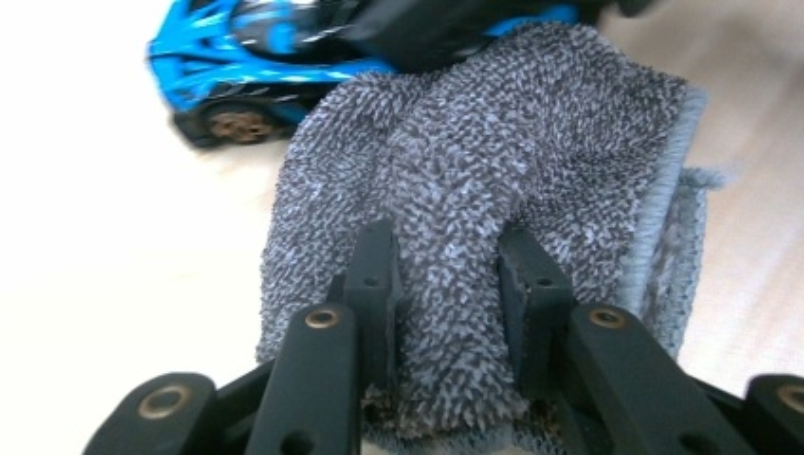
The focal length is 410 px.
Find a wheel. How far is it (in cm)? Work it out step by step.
Location: (241, 124)
Edges: (205, 123), (274, 123)
Apparent size = 274 - 205 = 69 px
Physical size ~ 2.1 cm
Distance = focal length * physical size / apparent size = 410 * 2.1 / 69 = 12.5 cm
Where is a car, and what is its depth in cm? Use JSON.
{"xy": [249, 57], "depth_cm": 12.9}
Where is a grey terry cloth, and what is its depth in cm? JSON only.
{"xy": [537, 137], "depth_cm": 9.3}
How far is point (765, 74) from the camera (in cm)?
15.1
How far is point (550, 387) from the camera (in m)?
0.07
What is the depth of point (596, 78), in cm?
9.9
